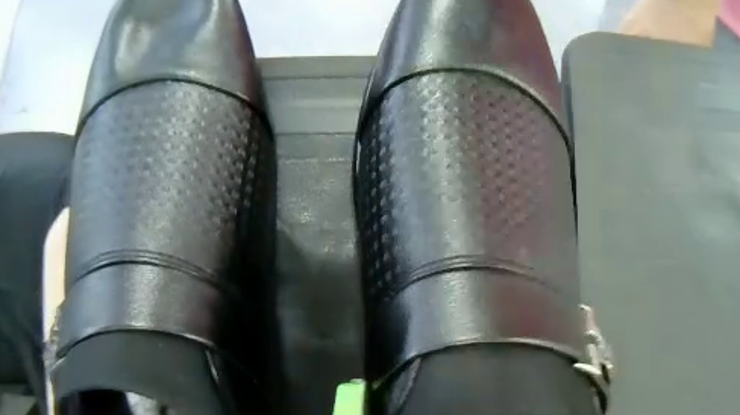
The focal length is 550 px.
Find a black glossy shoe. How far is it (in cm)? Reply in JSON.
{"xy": [463, 170], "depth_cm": 14.8}
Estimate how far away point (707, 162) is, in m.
0.244
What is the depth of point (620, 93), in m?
0.240
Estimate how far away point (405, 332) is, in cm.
13.2
